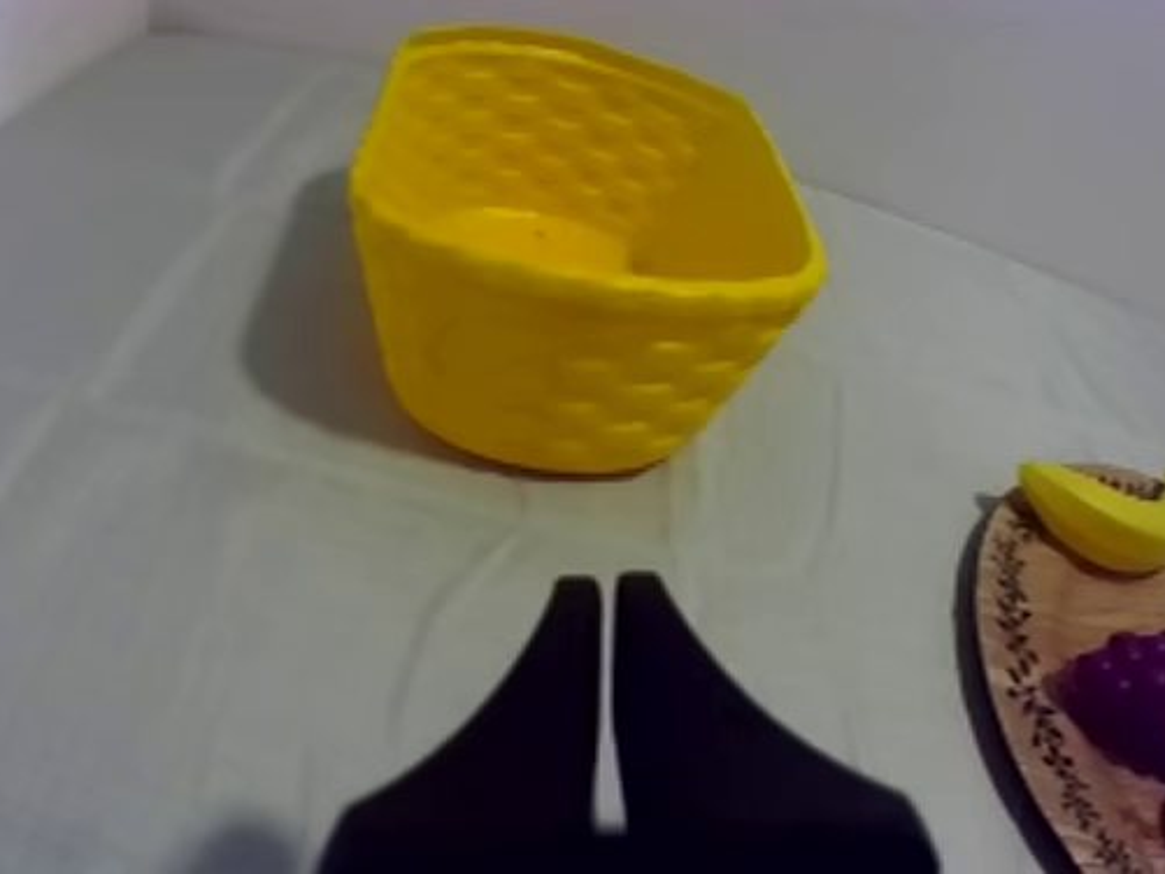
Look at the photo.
Where would you grab the banana, its right or left side, to pull it out toward the nearest side edge of the image?
[A] left
[B] right
[B] right
If I flick the banana sideways toward whichever left-or-right border of the image is closest, does it go left or right?
[A] right
[B] left
[A] right
